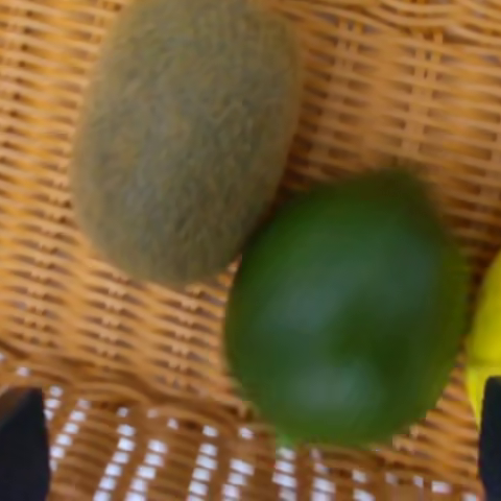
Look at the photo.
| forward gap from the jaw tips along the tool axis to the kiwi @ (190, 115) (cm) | 5 |
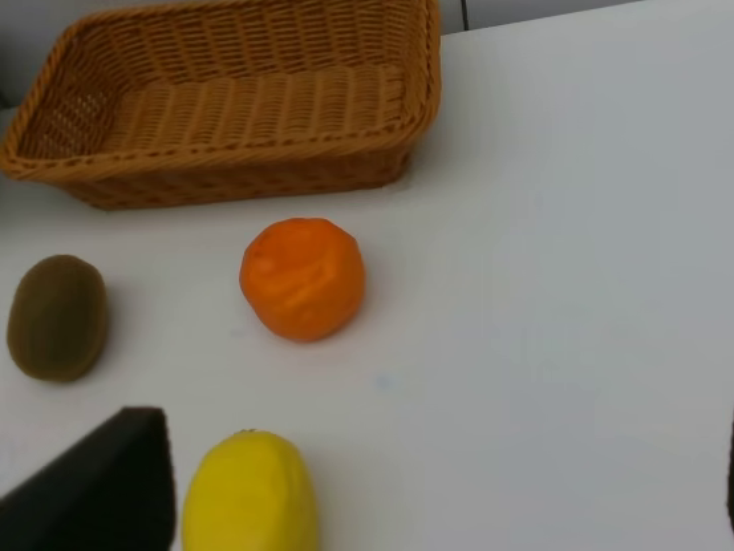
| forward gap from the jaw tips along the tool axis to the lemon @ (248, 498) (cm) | 18 |
